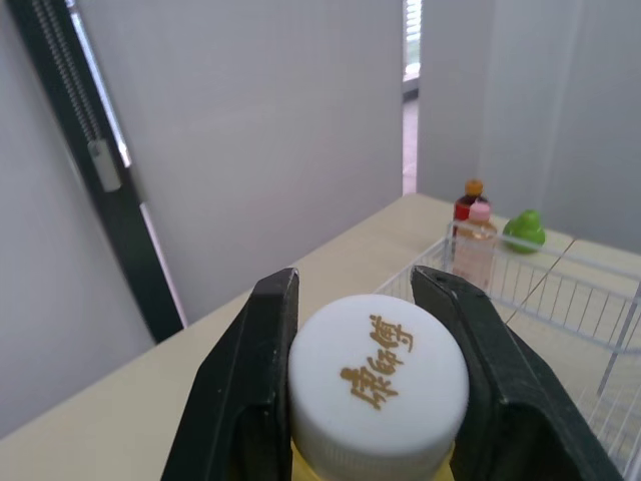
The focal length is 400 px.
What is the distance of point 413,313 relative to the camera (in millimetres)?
76

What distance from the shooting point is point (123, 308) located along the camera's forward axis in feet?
2.388

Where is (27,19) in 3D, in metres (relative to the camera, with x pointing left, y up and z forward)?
(0.353, 0.267, 0.468)

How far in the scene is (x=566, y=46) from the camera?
1.072 metres

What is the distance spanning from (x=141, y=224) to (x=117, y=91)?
8.57 inches

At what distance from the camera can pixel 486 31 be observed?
0.873 metres

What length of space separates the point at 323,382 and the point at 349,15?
0.893 m

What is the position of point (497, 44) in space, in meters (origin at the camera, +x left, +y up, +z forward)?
(-0.395, 0.446, 0.881)

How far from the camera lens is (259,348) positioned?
0.210 feet

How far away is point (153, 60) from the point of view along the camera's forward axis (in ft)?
1.963

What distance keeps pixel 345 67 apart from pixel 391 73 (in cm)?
13.9

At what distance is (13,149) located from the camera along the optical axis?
1.787 ft

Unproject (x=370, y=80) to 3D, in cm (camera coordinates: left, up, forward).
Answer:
(-10.9, 36.6, 89.3)

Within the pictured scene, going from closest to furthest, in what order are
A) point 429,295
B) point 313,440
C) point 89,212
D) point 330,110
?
1. point 313,440
2. point 429,295
3. point 89,212
4. point 330,110

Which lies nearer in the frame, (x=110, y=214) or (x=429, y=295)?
(x=429, y=295)

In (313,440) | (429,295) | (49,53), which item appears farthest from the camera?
(49,53)

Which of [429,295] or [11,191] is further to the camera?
[11,191]

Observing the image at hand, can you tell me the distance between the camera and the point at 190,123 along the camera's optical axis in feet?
2.209

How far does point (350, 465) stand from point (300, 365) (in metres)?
0.017

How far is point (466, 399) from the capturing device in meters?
0.064

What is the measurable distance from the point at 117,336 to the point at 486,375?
807 mm

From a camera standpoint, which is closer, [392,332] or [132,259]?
[392,332]
